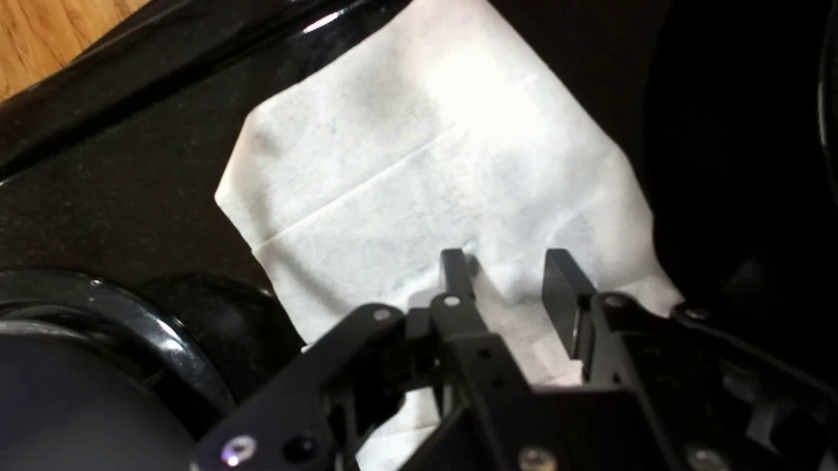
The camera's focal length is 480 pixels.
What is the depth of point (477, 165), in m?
0.175
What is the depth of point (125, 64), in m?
0.187
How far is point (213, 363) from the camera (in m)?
0.196
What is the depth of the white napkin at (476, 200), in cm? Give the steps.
True size ≈ 13.5 cm
Endpoints: (294, 324), (592, 121)
Size in the image = √((592 − 294)² + (324 − 121)²) = 361 px
Depth = focal length × true size ÷ size in the image = 480 × 13.5 ÷ 361 = 18.0 cm
